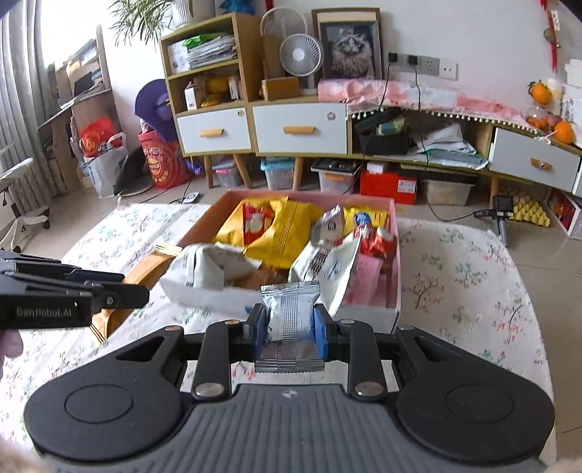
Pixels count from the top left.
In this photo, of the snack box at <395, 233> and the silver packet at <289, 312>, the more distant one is the snack box.
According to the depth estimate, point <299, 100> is 89.1 centimeters from the camera.
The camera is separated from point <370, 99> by 81.4 centimeters.
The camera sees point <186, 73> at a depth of 92.5 centimeters.
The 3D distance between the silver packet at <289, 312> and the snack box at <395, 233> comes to 21.6 centimeters.
